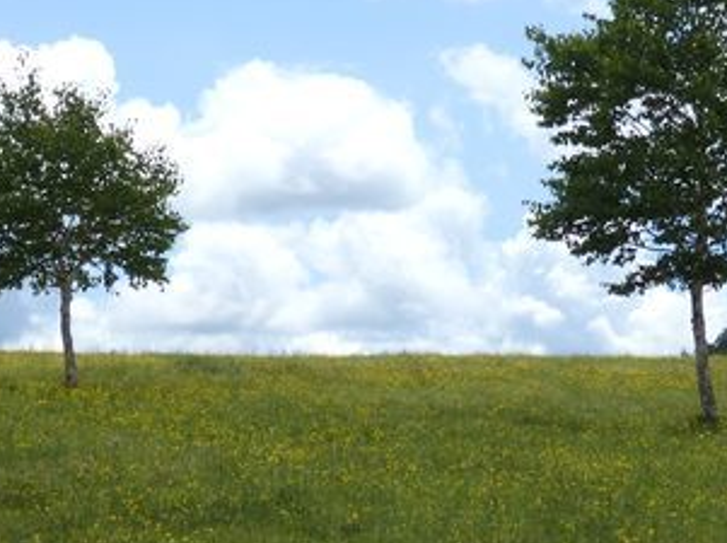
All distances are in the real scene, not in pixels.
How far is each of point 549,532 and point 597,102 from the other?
796 inches

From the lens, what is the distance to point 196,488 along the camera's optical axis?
73.5 ft

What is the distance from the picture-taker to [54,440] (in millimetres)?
27546

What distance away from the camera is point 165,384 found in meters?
41.8

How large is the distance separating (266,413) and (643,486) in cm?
1331

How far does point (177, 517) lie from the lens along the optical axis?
20324mm

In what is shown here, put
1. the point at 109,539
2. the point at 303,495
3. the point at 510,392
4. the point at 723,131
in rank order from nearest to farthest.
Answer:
the point at 109,539 < the point at 303,495 < the point at 723,131 < the point at 510,392

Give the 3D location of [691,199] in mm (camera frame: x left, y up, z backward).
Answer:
(-10593, 2342, -36245)

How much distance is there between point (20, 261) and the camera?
43084mm

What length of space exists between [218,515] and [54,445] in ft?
25.3

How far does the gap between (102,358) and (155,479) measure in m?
30.5

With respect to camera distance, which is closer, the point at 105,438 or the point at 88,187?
the point at 105,438

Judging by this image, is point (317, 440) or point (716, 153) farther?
point (716, 153)

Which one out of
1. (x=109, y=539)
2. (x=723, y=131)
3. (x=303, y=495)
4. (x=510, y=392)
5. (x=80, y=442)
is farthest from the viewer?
(x=510, y=392)

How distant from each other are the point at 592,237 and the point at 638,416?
596 centimetres

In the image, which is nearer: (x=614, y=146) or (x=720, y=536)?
(x=720, y=536)

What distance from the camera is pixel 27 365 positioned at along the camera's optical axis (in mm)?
48696

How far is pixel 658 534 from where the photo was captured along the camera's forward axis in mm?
19755

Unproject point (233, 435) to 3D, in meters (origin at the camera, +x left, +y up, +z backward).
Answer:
(3.34, -4.18, -29.44)

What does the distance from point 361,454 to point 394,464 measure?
61.2 inches

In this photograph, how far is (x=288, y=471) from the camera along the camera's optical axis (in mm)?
24501

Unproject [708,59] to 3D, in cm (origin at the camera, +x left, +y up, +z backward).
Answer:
(-1120, 688, -3608)

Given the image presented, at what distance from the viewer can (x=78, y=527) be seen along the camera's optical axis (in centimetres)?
1961
